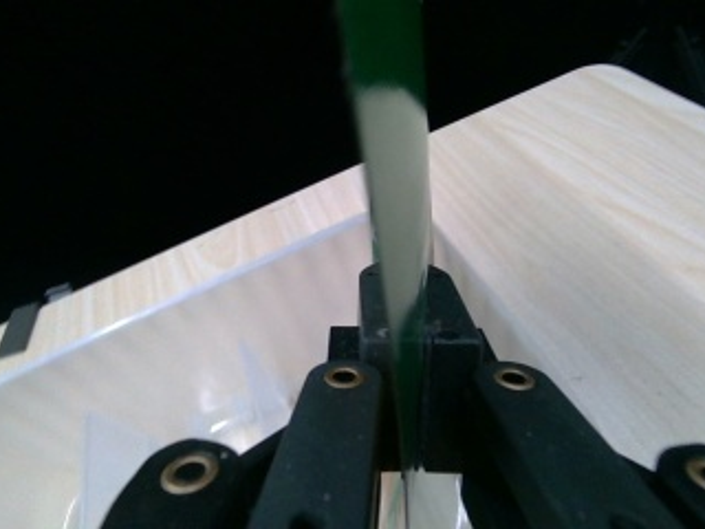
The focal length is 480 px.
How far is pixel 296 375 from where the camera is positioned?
0.820 ft

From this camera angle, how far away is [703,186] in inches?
11.70

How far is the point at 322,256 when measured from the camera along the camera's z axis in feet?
0.692

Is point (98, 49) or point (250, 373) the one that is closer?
point (250, 373)

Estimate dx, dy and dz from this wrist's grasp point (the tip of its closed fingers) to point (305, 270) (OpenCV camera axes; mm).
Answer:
(-30, -4, 99)

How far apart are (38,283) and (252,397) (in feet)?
2.545

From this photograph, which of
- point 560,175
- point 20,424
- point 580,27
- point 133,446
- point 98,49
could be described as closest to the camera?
point 20,424

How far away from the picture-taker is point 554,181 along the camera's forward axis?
1.080 ft

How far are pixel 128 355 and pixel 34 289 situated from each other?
0.793 m

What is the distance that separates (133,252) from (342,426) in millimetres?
891

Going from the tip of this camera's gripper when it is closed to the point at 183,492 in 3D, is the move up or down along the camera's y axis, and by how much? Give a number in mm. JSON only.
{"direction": "down", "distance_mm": 19}

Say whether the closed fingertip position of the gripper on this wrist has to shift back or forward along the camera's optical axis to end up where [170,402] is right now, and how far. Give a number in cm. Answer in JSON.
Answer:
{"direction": "forward", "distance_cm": 11.9}

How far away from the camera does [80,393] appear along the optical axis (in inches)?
8.28

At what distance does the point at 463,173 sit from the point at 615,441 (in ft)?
0.678

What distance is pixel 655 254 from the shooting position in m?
0.272

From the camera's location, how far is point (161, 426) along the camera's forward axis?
24.0 cm

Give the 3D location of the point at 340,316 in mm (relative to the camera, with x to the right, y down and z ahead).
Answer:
(-6, 25, 236)

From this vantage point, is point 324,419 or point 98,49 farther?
point 98,49

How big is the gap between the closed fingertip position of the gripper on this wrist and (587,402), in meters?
0.165

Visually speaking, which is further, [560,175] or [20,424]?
[560,175]

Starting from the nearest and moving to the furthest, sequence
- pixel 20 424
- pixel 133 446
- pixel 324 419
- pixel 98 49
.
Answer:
pixel 324 419, pixel 20 424, pixel 133 446, pixel 98 49

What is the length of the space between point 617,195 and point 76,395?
12.83 inches

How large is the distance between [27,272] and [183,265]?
24.99 inches

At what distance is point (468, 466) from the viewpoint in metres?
0.074

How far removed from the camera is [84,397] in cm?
21.3

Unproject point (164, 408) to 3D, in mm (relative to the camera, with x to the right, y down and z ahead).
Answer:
(-92, 71, 233)

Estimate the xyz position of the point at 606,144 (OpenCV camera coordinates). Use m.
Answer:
(0.182, -0.086, 0.341)
